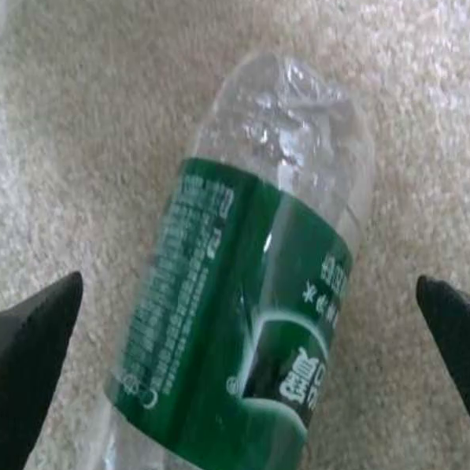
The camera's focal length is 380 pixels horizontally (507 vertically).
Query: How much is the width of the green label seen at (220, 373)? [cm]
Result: 5.1 centimetres
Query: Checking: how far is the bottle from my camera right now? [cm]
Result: 9.2 centimetres
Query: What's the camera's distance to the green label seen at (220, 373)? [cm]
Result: 9.2 centimetres
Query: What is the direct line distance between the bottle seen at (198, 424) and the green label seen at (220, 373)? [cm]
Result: 1.1 centimetres
